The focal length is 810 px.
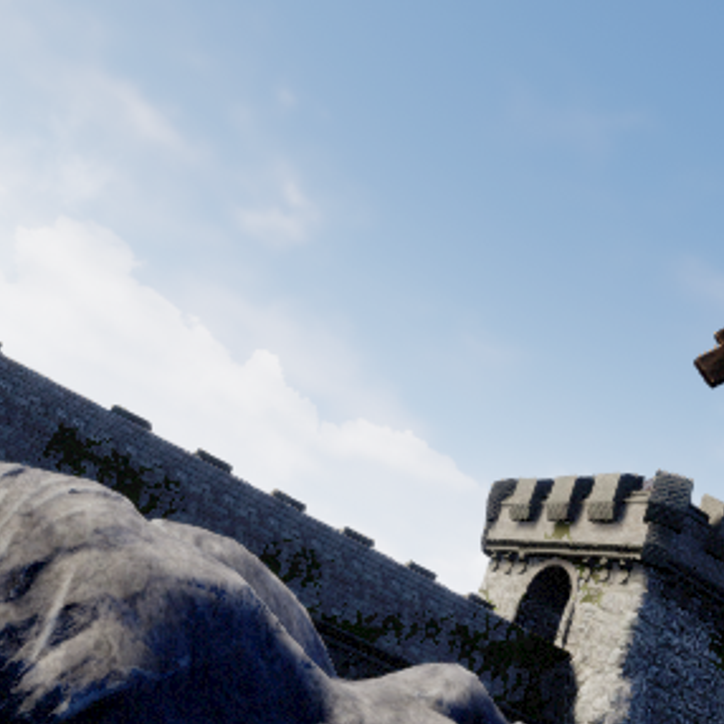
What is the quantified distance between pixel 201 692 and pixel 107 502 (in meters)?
0.92

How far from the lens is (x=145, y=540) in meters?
3.66

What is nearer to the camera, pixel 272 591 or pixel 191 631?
pixel 191 631

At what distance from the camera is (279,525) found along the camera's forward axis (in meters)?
24.7

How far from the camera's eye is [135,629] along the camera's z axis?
317cm

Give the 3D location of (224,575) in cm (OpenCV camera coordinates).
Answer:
(-59, 97, 391)

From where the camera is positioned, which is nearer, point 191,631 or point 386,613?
point 191,631

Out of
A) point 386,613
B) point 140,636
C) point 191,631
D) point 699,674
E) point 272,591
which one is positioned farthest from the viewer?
point 699,674

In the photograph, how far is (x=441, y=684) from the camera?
5106mm

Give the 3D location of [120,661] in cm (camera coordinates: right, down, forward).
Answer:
(-79, 102, 300)

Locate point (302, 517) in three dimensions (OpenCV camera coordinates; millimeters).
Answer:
(-1518, 4581, 24970)

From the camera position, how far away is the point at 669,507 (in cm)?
2727

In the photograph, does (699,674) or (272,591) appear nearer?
(272,591)

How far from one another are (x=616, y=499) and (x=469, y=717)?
26.0 m

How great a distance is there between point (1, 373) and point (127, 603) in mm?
20582

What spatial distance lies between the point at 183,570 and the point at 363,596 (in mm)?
22674

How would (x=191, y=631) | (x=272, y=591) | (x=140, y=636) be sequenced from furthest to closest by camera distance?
(x=272, y=591), (x=191, y=631), (x=140, y=636)

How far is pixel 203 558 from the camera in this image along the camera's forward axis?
397cm

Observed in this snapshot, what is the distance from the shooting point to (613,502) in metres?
29.3

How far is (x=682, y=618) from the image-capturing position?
27.5m

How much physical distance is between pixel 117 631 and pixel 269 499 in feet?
71.6

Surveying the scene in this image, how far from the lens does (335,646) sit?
24.9 meters

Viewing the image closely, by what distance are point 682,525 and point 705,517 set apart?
1.82 meters
